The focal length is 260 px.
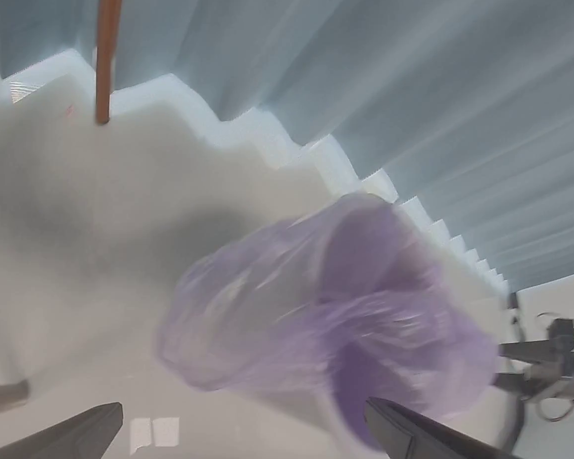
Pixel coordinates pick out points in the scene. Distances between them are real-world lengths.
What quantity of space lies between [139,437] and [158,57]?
0.58 m

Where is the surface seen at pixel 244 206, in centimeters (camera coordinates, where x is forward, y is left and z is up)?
(45.7, 7.4, 4.2)

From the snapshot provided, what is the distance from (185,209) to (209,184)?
7.0 cm

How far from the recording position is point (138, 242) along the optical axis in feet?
1.06

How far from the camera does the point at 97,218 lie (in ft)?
0.98

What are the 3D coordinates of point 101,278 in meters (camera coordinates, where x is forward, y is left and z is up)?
(0.274, 0.236, -0.055)

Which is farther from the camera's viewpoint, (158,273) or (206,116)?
(206,116)

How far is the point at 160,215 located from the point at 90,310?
0.17m

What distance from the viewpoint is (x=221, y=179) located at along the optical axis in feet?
1.48

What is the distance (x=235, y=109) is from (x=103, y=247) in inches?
12.99

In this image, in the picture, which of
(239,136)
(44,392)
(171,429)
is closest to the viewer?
(44,392)

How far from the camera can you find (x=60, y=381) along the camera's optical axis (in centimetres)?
18.9

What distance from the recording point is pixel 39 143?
0.28 m

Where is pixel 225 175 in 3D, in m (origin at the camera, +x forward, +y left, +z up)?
(0.460, 0.107, 0.098)

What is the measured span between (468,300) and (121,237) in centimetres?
125.1

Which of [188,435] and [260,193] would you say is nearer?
[188,435]

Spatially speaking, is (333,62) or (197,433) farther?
(333,62)

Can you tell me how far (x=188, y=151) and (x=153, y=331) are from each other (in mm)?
310

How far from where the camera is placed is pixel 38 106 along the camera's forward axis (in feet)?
0.95

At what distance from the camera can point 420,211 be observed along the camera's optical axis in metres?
0.88

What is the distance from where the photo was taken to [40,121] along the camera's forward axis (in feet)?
0.94

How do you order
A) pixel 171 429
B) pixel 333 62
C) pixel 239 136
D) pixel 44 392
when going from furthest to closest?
pixel 239 136 → pixel 333 62 → pixel 171 429 → pixel 44 392

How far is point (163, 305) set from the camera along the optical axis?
1.012 ft
